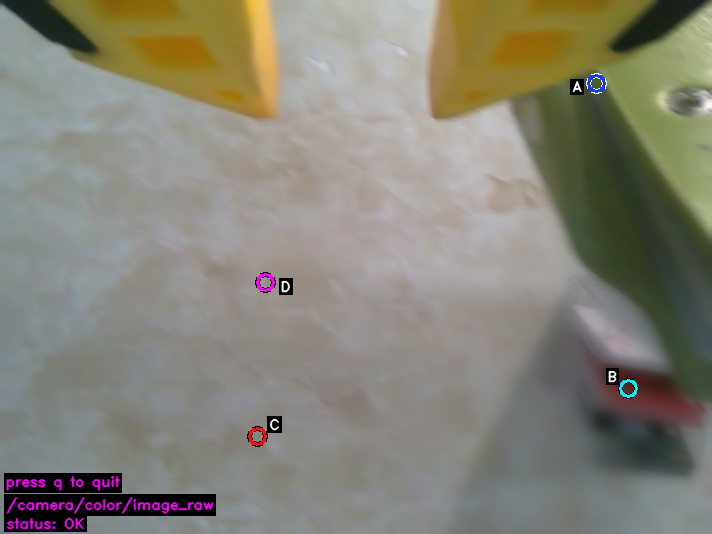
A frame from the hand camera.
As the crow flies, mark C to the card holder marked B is 0.270 metres.
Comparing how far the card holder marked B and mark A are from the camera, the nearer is mark A.
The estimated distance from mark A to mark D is 0.249 metres.
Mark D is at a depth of 0.305 metres.
